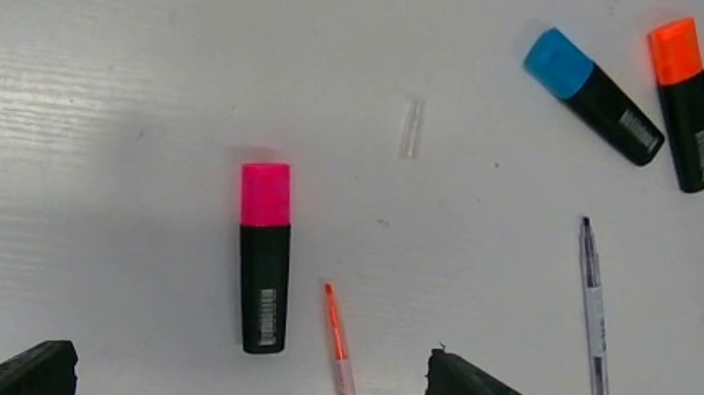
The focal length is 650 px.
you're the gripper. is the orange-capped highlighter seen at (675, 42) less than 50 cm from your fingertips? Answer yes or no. yes
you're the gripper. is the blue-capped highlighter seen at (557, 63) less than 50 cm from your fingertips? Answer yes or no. yes
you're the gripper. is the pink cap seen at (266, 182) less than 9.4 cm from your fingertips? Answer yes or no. no
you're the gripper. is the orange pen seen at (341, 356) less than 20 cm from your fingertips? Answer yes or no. no
